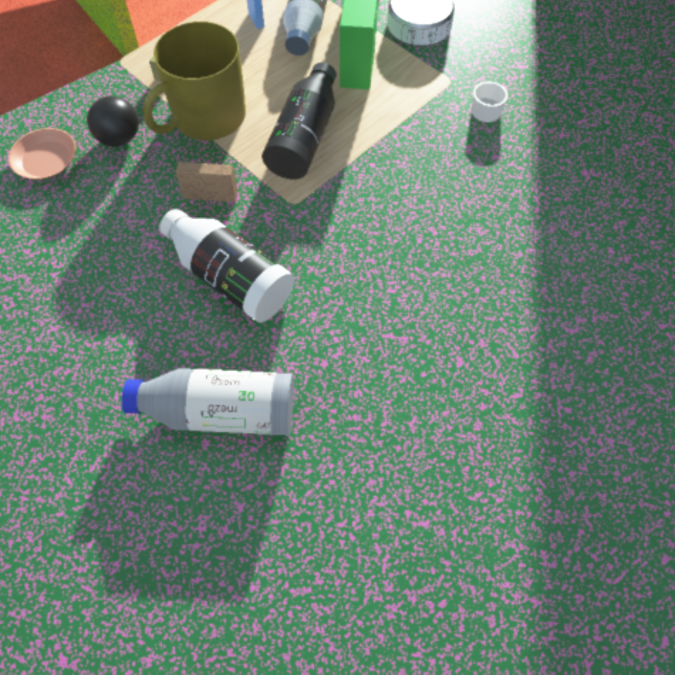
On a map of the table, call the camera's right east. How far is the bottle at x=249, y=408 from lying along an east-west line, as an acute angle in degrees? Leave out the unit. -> 3
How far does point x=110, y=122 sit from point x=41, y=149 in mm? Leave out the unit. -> 101
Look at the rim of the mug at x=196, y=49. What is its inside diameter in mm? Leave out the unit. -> 89
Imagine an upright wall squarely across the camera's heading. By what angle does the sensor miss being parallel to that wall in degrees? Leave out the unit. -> 64
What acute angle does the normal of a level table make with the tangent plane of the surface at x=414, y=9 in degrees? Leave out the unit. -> 90
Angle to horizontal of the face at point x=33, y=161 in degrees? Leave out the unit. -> 0
